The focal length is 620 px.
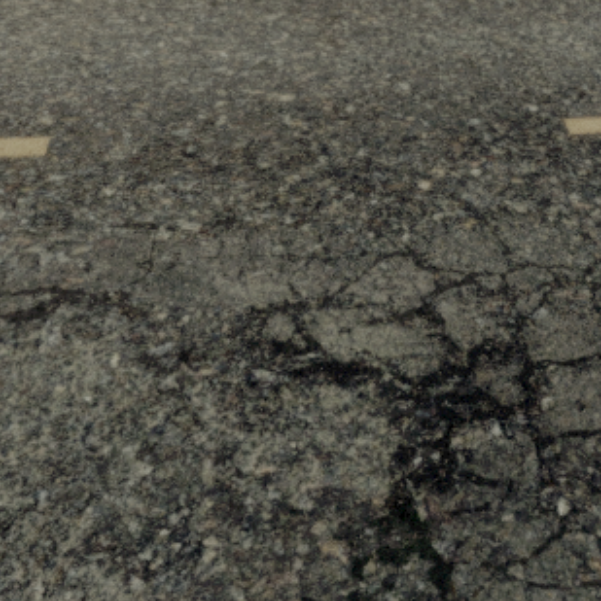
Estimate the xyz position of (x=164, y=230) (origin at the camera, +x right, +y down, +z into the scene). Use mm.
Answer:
(-753, -422, 3758)

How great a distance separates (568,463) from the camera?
289 cm

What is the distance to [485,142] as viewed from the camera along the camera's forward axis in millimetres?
4079

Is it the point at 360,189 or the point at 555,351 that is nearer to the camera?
the point at 555,351

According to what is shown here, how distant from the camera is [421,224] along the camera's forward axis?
3.70 metres

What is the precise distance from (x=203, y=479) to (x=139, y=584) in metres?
0.45

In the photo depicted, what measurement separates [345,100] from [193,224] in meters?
1.49

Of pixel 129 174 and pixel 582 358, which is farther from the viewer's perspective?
pixel 129 174

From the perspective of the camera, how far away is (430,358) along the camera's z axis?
127 inches

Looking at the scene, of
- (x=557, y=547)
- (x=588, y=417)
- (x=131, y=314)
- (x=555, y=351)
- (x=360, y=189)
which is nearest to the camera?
(x=557, y=547)

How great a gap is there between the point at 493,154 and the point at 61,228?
2.70 meters

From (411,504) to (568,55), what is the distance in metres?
3.83

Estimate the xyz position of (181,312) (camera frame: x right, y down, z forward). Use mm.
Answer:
(-591, 44, 3447)

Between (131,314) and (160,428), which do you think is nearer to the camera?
(160,428)

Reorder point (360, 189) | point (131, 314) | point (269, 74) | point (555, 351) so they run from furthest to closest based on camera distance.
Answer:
1. point (269, 74)
2. point (360, 189)
3. point (131, 314)
4. point (555, 351)

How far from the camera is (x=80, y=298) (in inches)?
139

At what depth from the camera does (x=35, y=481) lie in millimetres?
3034

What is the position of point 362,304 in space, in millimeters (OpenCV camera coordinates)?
(357, 12, 3412)

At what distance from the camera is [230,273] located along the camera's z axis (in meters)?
3.57

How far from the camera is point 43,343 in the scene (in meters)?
3.39

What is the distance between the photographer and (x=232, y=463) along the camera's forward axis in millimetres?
3011

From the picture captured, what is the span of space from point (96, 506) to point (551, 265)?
261 centimetres

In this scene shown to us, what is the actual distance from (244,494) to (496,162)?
2.57 meters
